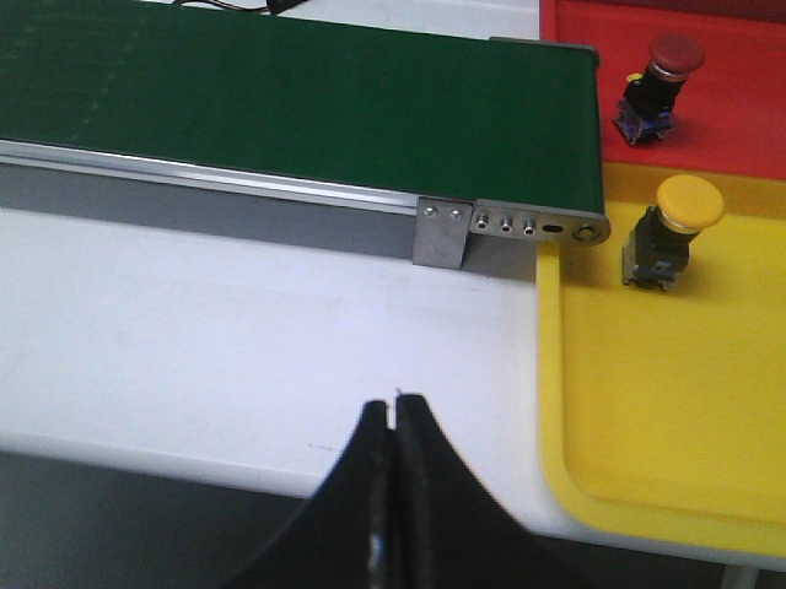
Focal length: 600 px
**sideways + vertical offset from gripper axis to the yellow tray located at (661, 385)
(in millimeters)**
Right by 159 millimeters; down by 117 millimeters

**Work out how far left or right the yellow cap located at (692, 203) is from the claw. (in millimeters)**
Right by 167 millimeters

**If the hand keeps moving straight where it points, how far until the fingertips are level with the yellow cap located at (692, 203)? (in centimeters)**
About 24 centimeters

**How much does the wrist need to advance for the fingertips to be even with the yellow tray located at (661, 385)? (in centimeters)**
About 22 centimeters

